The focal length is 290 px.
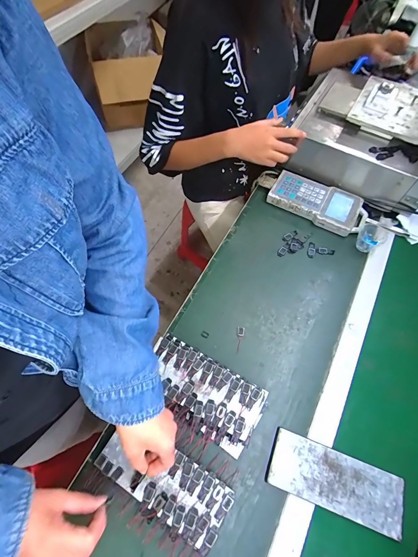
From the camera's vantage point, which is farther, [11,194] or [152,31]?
[152,31]

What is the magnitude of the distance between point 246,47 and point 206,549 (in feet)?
2.949

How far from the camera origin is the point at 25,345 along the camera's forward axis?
0.200m

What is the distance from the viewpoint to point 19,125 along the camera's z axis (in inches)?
6.72

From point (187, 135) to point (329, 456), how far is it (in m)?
0.707

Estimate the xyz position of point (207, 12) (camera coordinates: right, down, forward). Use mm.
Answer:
(-3, -510, 546)

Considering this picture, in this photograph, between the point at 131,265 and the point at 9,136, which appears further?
the point at 131,265

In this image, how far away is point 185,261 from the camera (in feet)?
4.624

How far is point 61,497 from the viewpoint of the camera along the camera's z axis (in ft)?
1.172

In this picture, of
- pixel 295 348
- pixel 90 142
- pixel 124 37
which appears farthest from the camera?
pixel 124 37

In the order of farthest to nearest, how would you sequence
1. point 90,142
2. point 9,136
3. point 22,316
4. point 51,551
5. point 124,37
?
point 124,37 > point 51,551 > point 90,142 > point 22,316 > point 9,136

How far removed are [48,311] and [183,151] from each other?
584mm

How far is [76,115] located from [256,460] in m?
0.513

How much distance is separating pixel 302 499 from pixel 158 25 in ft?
5.868

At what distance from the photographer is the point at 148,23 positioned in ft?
4.667

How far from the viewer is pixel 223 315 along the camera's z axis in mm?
565

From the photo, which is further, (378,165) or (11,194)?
(378,165)

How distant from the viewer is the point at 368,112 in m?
0.631

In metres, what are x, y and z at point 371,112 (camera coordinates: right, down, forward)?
(0.358, -0.367, 0.630)

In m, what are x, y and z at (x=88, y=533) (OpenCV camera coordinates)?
(-0.141, 0.297, 0.332)

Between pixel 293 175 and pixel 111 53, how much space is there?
117.5cm

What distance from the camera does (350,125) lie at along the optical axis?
0.641m

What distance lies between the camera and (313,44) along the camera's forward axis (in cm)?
85.2
